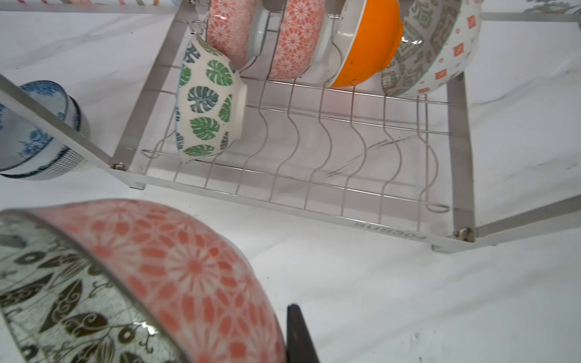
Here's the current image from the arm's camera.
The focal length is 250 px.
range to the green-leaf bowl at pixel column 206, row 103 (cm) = 20.7
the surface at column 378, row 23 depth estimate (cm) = 24.3
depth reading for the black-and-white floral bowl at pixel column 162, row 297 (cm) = 5.2
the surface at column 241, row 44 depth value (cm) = 27.0
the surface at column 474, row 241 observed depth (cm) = 22.9
